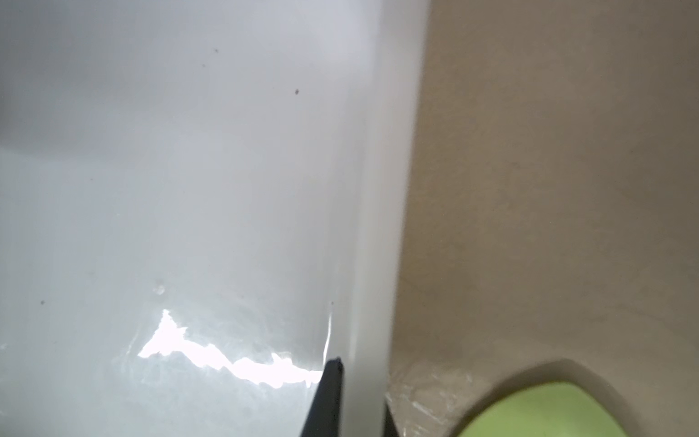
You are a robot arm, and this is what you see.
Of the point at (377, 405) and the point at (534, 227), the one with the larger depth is the point at (534, 227).
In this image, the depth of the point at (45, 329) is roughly 119mm.
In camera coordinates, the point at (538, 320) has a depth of 114mm.
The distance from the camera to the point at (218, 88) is 109mm.
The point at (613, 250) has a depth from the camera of 110mm.
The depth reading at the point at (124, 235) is 114mm.
